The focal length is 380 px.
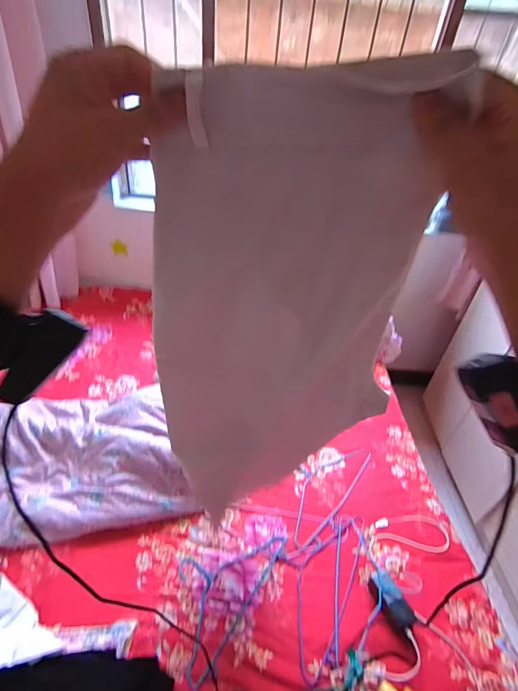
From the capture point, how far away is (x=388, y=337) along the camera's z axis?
1681mm

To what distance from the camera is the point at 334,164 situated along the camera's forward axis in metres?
0.306

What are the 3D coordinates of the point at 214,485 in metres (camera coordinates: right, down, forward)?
(-0.087, 0.275, 0.715)

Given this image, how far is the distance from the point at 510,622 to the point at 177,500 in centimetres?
142.4

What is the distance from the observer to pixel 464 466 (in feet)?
5.498

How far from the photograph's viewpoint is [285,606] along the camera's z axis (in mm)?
893

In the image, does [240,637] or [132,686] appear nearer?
[132,686]

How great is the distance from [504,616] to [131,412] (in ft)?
5.393

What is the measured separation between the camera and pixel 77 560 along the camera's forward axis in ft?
3.032

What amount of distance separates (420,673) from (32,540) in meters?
0.971

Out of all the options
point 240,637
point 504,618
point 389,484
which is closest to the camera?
point 240,637

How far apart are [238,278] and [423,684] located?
3.200ft

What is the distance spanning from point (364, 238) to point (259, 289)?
0.112 meters

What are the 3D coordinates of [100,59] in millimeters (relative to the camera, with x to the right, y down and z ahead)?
(-98, -174, 240)

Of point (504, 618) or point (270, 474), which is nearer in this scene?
point (270, 474)

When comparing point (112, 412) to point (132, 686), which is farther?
point (112, 412)

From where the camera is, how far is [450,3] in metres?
1.447

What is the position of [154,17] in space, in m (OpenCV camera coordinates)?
(-0.407, -1.261, 1.531)

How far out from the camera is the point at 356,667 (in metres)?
0.805

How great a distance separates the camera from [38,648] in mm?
705

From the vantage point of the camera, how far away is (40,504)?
994mm

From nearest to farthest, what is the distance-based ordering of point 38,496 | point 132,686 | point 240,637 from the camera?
point 132,686 → point 240,637 → point 38,496

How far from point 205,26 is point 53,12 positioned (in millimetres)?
528
